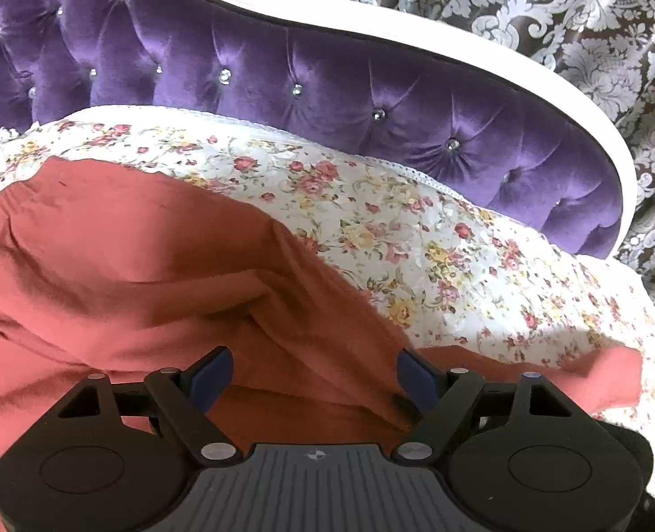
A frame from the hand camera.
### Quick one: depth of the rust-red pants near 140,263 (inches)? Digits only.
7.6

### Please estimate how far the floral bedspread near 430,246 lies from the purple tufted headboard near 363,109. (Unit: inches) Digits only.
6.9

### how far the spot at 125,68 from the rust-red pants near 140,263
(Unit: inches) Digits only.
12.0

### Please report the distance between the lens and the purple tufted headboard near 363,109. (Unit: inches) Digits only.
13.7

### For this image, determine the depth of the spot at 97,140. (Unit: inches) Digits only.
11.3

